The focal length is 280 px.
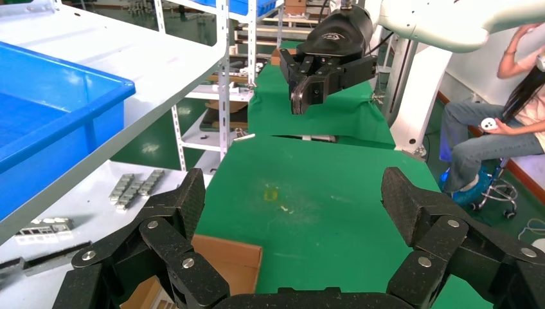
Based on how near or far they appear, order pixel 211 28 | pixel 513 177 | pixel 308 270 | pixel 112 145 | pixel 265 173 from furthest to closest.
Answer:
1. pixel 211 28
2. pixel 513 177
3. pixel 265 173
4. pixel 308 270
5. pixel 112 145

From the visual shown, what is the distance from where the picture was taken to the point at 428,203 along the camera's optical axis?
0.385 feet

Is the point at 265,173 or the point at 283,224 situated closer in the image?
the point at 283,224

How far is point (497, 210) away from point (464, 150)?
0.727 meters

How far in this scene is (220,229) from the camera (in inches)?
23.70

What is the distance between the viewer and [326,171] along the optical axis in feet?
2.625

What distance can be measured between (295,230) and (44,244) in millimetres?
610

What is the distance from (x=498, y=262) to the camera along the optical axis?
0.091 metres

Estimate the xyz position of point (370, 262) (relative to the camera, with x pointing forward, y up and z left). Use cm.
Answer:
(55.2, -20.8, -19.3)

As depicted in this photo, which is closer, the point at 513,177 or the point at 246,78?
the point at 246,78

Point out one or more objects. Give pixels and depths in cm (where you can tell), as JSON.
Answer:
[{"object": "person", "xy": [489, 129]}, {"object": "box", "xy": [219, 258], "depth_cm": 52.6}]

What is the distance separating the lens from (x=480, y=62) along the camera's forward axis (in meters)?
3.019

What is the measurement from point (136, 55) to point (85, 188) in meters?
0.477

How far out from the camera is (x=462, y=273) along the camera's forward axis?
0.100m

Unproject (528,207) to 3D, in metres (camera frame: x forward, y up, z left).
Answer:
(2.181, -0.390, -2.009)

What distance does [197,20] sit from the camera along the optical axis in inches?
178.49

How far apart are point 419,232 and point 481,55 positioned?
380.9 centimetres

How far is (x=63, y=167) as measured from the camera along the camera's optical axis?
0.286 m
